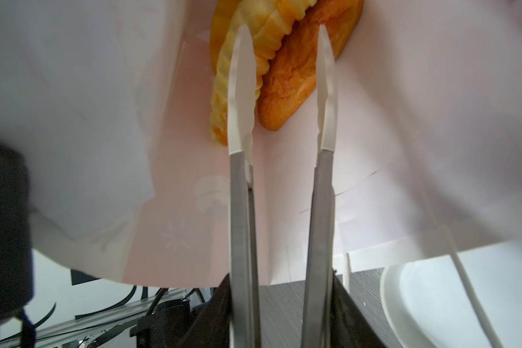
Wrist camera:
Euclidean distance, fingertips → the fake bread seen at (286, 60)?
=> Estimated at 149 millimetres.
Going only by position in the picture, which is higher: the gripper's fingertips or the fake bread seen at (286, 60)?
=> In the picture, the fake bread seen at (286, 60) appears higher than the gripper's fingertips.
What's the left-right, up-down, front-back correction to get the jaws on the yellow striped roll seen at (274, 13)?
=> You'd move 2 millimetres to the left, 111 millimetres up and 109 millimetres forward.
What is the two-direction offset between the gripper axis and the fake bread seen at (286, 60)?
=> Aligning the claw with the fake bread seen at (286, 60) in the gripper's frame takes 6 millimetres to the right and 83 millimetres up.
